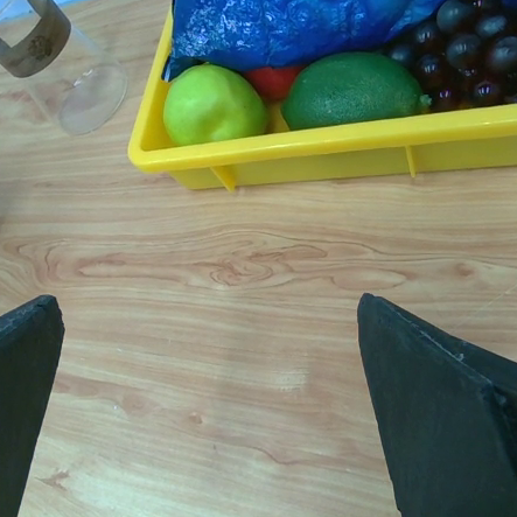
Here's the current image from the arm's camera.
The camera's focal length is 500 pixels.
Question: How far in front of the end effector tip, along its axis, is the blue chip bag near 258,20?
Answer: 22.6 cm.

Question: What lateral offset separates the blue chip bag near 258,20 from the gripper's fingertips?
Answer: Right by 3.5 cm.

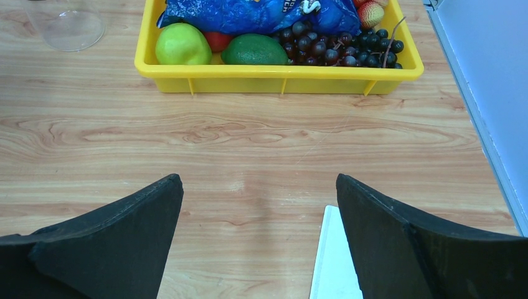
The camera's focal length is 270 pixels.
Question: How far in front of the end effector tip, along its axis, is the green apple near 182,46?
Answer: 22.1 cm.

Question: What lateral offset separates the yellow tray near 216,77 from the gripper's fingertips?
Answer: Left by 4.9 cm.

